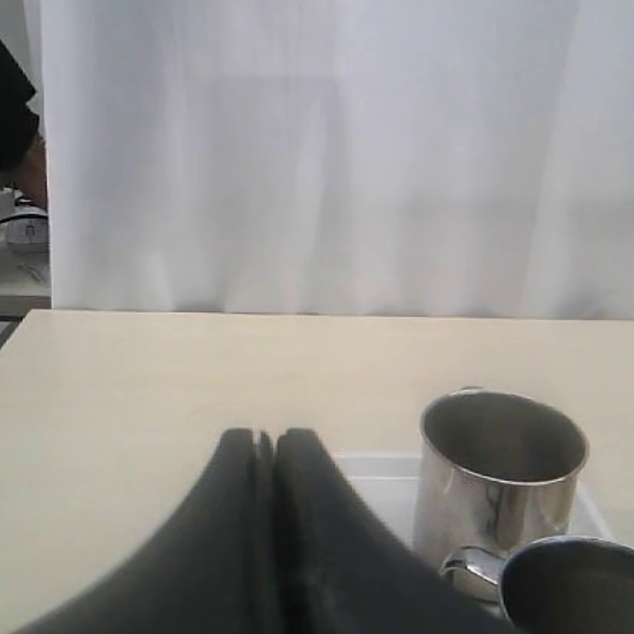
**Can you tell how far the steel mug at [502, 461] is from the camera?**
16.6 in

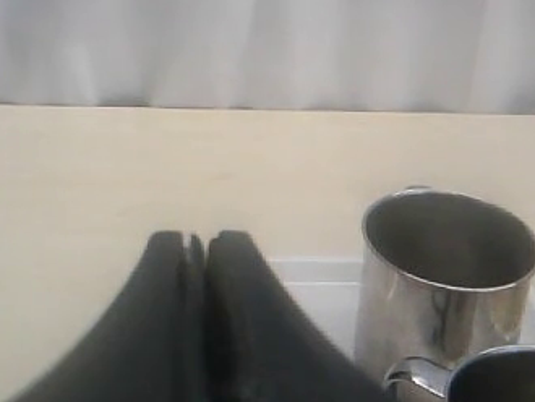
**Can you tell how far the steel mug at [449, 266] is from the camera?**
16.6 in

